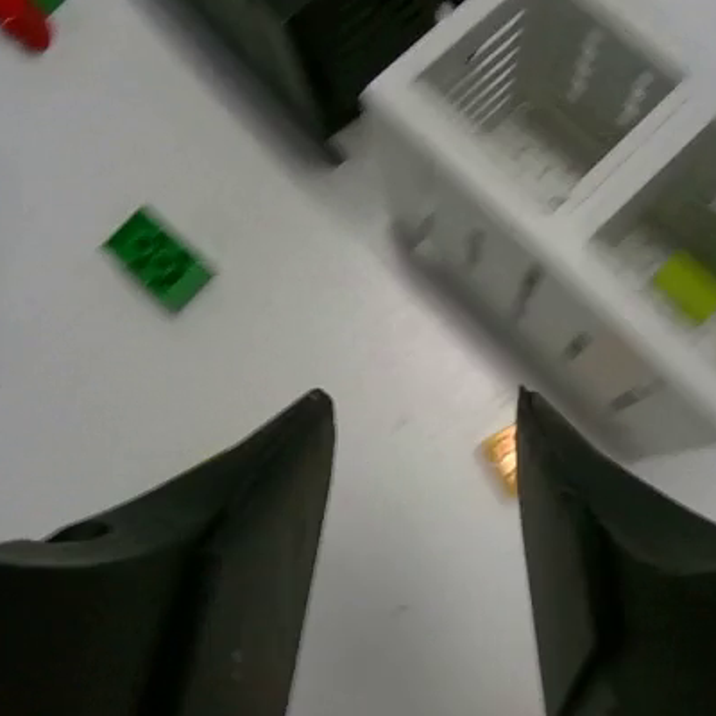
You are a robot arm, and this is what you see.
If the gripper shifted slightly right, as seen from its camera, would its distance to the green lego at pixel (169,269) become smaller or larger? larger
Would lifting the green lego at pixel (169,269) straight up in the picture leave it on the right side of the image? no
